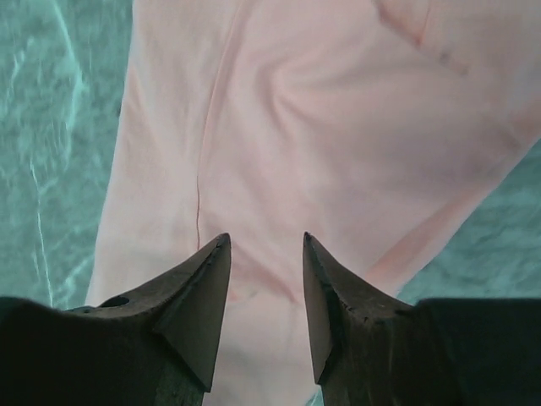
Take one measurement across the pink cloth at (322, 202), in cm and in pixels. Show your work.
Real size: about 27.3 cm
Opposite edges: (105, 202), (479, 202)
Size in the image = 479 - 105 = 374 px
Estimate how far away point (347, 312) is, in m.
0.067
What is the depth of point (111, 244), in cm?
28.8
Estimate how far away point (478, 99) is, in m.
0.178
